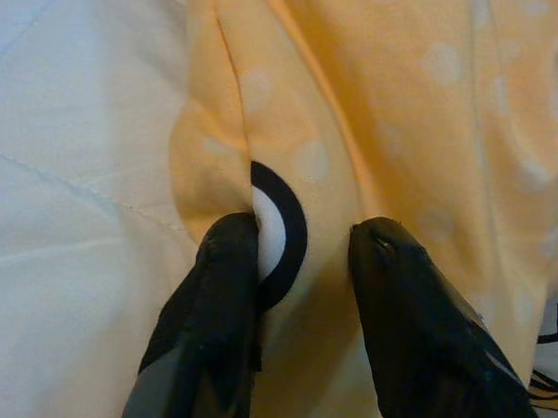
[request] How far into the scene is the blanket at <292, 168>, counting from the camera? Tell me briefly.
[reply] 3.4 in, roughly.
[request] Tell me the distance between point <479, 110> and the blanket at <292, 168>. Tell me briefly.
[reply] About 2.3 in, straight-line.
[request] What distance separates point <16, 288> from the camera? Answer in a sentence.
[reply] I'd say 3.9 in.
